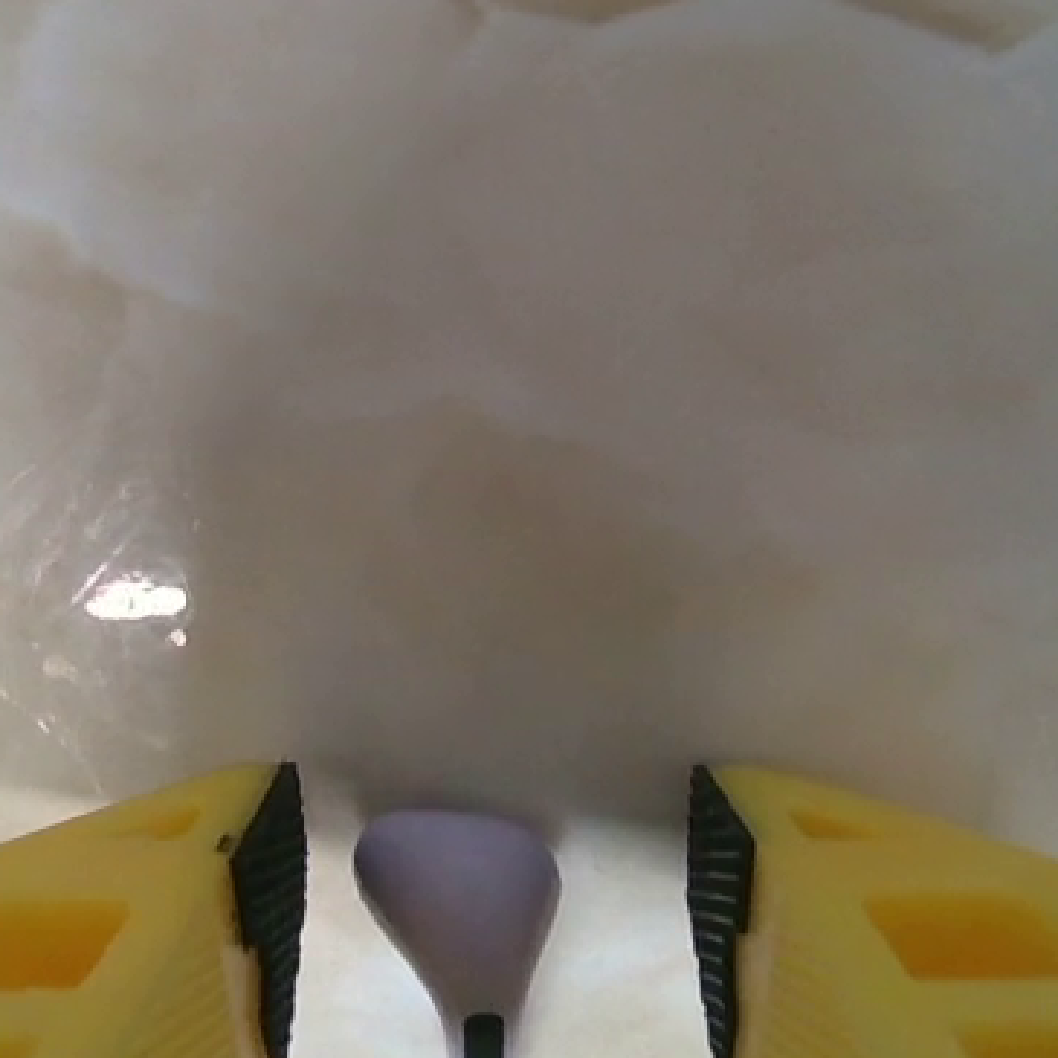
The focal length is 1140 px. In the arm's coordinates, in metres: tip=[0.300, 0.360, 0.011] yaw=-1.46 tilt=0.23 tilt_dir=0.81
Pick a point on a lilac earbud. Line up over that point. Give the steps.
Lilac earbud: at (456, 894)
Going straight down, the gripper lands at: (498, 819)
Gap right in the image ≈ -0.002 m
Gap up in the image ≈ -0.004 m
Image right, in the arm's axes = (cos(yaw), sin(yaw)) = (cos(-1.46), sin(-1.46)) = (0.111, -0.994)
Image up, in the arm's axes = (-sin(yaw), cos(yaw)) = (0.994, 0.111)
Move = gap right × image right + gap up × image up = -0.002 × (0.111, -0.994) + (-0.004) × (0.994, 0.111) = (-0.004, 0.002) m
New position = tip + move = (0.300, 0.360) + (-0.004, 0.002) = (0.296, 0.362) m
Distance to move = √((-0.004)² + 0.002²) = 0.004 m
Lined up to begin with (within 0.02 m)? 0.004 < 0.02, so yes
